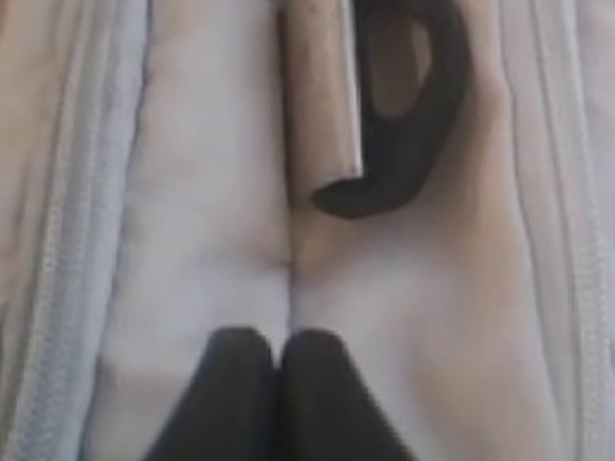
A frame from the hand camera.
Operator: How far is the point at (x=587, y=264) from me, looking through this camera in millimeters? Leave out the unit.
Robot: 181
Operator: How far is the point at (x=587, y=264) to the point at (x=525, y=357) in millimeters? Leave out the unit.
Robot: 17
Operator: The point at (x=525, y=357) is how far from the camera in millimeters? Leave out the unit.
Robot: 179
